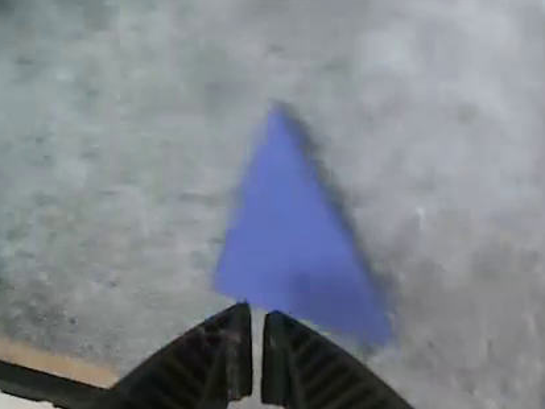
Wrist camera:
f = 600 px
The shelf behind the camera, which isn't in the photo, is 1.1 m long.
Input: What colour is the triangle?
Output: Blue
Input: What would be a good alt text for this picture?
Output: A flat, pointed shape lies on a mottled surface in front of a robot gripper.
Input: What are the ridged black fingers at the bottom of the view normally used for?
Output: Gripping and picking things up
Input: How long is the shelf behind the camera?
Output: 1.1 m
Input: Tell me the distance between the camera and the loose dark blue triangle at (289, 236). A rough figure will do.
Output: 15 centimeters.
